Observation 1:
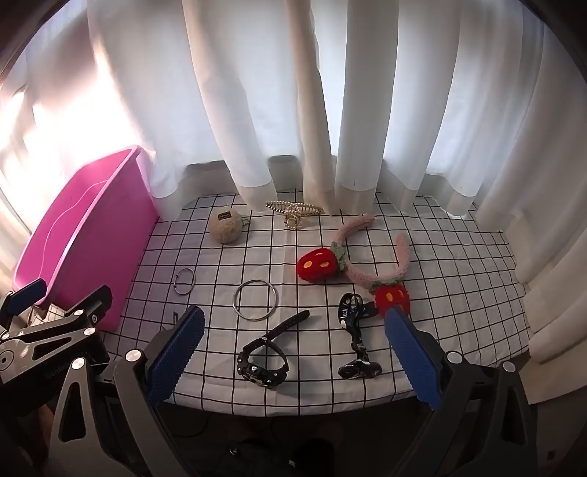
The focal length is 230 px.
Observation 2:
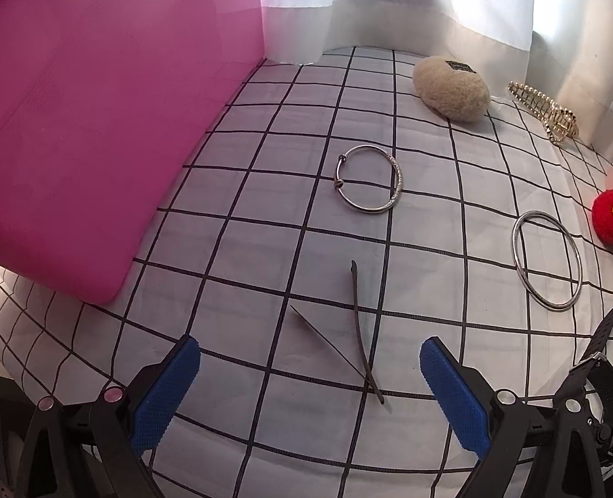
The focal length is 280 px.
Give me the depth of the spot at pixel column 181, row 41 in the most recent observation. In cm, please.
12.1 cm.

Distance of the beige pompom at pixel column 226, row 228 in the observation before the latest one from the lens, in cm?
38.7 cm.

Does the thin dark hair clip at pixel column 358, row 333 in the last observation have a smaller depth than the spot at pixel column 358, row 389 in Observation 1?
Yes.

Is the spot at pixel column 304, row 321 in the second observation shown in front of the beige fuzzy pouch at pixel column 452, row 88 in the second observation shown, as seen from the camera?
Yes.

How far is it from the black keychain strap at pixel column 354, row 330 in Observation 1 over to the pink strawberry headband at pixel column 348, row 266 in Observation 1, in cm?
9.8 cm.

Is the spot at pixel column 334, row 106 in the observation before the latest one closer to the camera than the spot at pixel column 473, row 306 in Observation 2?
No.

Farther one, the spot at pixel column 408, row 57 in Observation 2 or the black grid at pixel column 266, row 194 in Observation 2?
The spot at pixel column 408, row 57 in Observation 2.

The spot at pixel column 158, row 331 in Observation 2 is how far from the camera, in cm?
13.0 cm.

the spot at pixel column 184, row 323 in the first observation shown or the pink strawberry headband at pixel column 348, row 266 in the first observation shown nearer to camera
The spot at pixel column 184, row 323 in the first observation shown.

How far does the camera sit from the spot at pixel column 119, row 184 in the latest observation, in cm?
12.0 cm.

